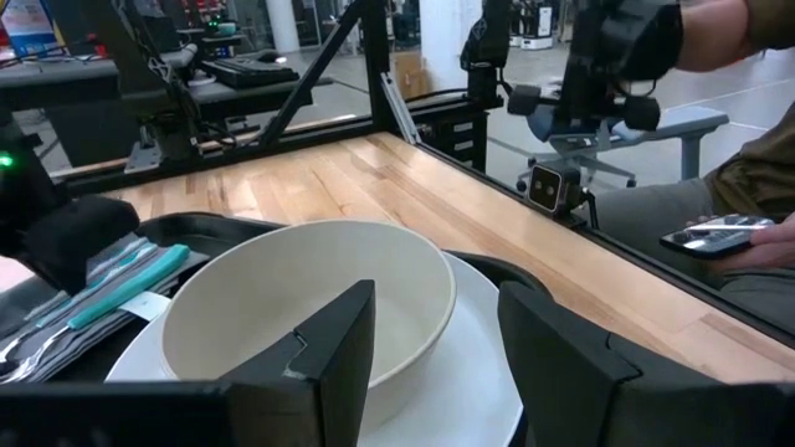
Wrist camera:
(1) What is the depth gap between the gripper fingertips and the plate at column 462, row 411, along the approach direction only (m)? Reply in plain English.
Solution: In the pointing direction, the distance still to close between the jaws and the plate at column 462, row 411 is 0.093 m.
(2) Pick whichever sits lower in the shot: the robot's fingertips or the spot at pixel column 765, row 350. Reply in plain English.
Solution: The spot at pixel column 765, row 350 is lower in the shot.
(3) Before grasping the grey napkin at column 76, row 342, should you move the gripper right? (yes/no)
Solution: no
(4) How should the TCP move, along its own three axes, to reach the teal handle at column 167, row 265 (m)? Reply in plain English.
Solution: In the gripper's frame, the offset from the fingertips to the teal handle at column 167, row 265 is 0.231 m to the left, 0.106 m down and 0.243 m forward.
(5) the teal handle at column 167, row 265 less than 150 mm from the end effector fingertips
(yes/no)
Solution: no
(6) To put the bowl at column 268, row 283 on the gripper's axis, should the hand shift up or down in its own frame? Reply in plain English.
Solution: In gripper coordinates, pointing straight at the bowl at column 268, row 283 requires the gripper to move down.
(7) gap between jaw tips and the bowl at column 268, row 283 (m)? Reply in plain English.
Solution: The distance separating the bowl at column 268, row 283 from the fingertips is 0.228 m.
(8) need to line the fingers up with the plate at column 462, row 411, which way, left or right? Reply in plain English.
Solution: With the gripper as reference, the plate at column 462, row 411 sits to the right.
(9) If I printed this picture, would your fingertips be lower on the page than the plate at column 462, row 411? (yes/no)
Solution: No.
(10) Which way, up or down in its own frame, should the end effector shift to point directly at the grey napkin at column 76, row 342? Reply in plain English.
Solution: To aim directly at the grey napkin at column 76, row 342, the end effector must shift, in its own frame, down.
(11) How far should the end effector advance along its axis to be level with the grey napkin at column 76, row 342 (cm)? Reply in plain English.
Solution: Along where the gripper points, the separation between its tips and the grey napkin at column 76, row 342 is 16.0 cm.
